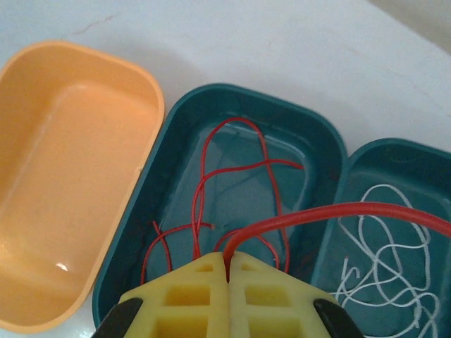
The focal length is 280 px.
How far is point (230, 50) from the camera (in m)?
0.330
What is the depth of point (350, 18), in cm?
33.7
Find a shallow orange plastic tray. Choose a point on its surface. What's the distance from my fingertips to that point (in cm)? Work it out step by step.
Where the fingertips would meet: pixel (228, 267), depth ≈ 9.4 cm
Shallow orange plastic tray: pixel (82, 110), depth ≈ 31.2 cm
Ahead = object depth - fingertip depth = 31.2 - 9.4 = 21.8 cm
Right of the fingertips ≈ -16.2 cm
Down from the fingertips ≈ -10.0 cm
Total distance = √(ahead² + right² + down²) = √(21.8² + (-16.2)² + (-10.0)²) = 28.9 cm
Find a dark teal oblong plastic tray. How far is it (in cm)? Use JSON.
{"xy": [299, 136], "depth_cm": 28.0}
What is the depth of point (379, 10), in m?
0.339
